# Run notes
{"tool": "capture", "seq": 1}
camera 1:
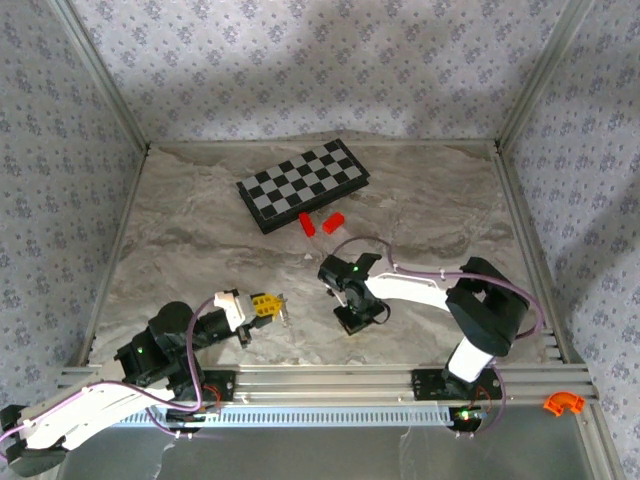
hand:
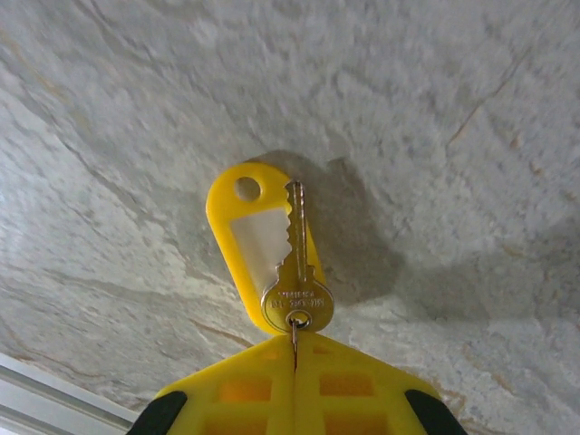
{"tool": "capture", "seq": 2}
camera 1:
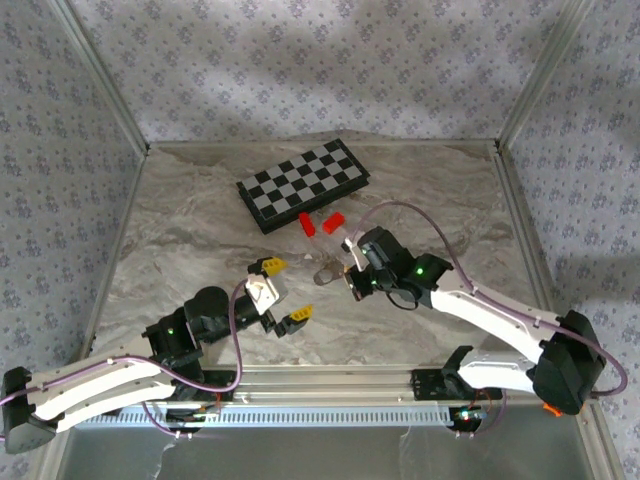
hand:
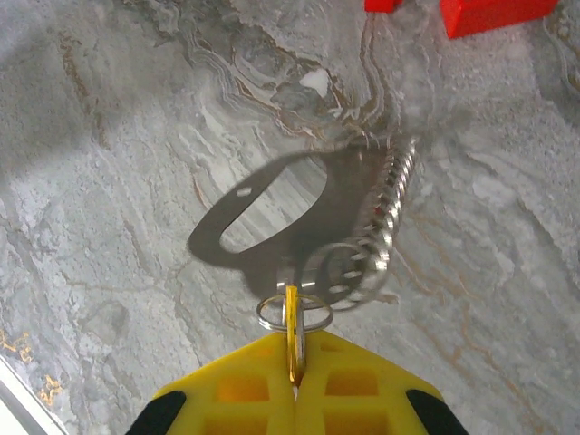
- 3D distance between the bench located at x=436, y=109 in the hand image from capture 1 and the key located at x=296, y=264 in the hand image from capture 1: 0.046 meters.
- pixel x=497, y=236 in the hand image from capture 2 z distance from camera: 0.203 meters.
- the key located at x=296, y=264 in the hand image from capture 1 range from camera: 0.086 meters.
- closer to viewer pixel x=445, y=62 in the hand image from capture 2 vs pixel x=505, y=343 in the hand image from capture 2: Pixel x=505, y=343 in the hand image from capture 2.
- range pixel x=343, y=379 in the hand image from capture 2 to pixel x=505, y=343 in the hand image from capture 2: 0.166 meters.
